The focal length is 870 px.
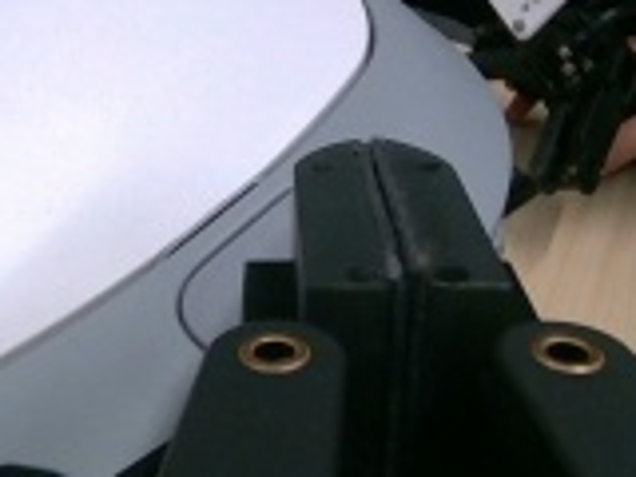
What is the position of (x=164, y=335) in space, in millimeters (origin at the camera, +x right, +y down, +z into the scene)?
(-17, 11, 97)

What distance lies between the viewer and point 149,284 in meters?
0.12

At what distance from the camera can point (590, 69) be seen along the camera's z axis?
46.5cm

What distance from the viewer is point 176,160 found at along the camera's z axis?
14.5cm

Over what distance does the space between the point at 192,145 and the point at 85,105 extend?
2.2 centimetres

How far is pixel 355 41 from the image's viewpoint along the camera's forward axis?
0.582ft

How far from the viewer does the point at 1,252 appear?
12.7 centimetres

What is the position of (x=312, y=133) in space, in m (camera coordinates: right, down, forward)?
(-0.001, -0.019, 0.152)

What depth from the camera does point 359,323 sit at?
0.08 metres

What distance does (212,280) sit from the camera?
110mm

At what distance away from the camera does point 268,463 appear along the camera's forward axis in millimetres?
62

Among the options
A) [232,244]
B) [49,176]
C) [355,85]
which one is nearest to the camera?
[232,244]

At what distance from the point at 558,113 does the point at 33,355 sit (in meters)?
0.43

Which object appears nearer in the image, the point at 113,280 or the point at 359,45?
the point at 113,280

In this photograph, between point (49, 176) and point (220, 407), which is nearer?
point (220, 407)

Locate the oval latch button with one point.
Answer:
[232,276]
